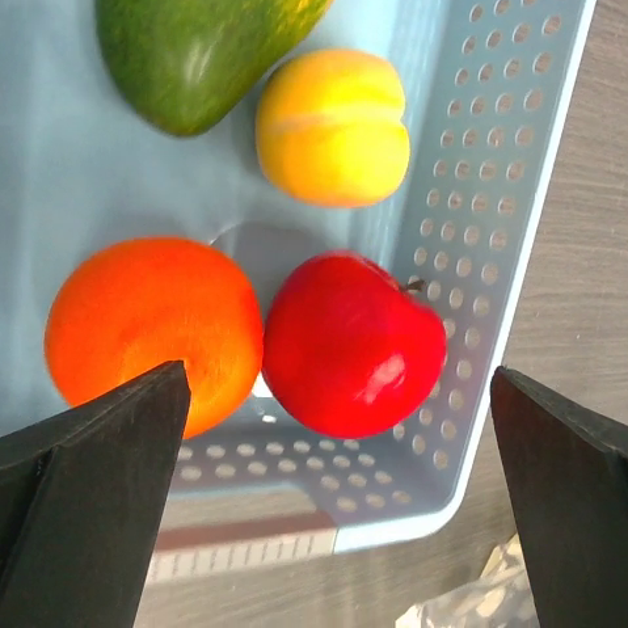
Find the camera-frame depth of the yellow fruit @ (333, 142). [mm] ~189 millimetres
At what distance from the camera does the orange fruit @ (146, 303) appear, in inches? ~6.7 inches
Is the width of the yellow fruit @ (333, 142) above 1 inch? Yep
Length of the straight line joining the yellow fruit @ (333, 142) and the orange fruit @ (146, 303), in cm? ~8.8 centimetres
